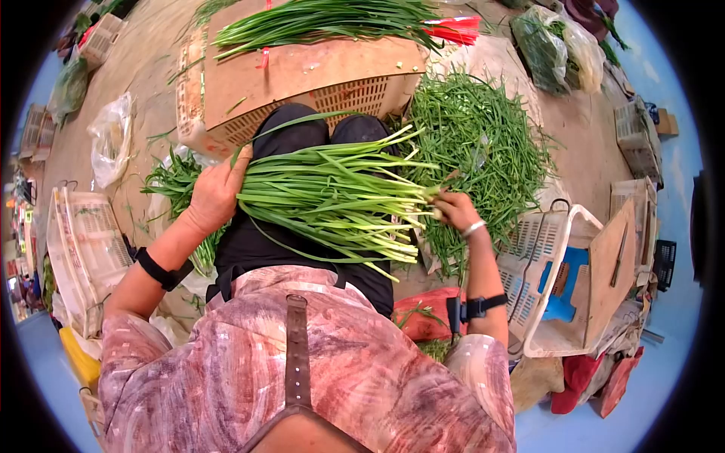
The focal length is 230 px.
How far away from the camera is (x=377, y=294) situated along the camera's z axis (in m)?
0.390

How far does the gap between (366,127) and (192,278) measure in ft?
2.574

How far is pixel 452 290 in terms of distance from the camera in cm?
79.0

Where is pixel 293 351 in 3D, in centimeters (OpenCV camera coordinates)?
(-5.4, 10.7, 17.6)

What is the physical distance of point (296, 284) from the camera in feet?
0.981

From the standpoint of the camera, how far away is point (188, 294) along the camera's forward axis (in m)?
0.776

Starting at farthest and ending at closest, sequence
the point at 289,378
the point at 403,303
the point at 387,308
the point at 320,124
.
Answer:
the point at 403,303 → the point at 387,308 → the point at 320,124 → the point at 289,378

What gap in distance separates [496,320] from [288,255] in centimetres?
36.4

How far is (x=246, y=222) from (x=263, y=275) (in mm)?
90

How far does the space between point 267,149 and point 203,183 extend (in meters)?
0.114

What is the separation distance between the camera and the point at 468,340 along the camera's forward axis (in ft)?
0.905

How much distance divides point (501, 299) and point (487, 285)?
40 millimetres

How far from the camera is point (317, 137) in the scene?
366mm

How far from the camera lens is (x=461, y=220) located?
0.415m

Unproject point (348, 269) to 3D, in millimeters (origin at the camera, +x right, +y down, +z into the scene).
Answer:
(-12, 67, 375)

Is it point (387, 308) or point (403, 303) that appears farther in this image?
point (403, 303)

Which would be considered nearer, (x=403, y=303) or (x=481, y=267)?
(x=481, y=267)

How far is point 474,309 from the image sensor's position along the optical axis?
1.134ft

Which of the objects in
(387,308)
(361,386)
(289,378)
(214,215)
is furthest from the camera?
(387,308)

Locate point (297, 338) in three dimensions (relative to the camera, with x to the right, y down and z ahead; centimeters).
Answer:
(-5.4, 10.0, 19.1)

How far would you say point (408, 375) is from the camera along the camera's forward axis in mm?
191

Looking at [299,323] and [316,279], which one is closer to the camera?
[299,323]

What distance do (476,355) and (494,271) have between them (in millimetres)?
171
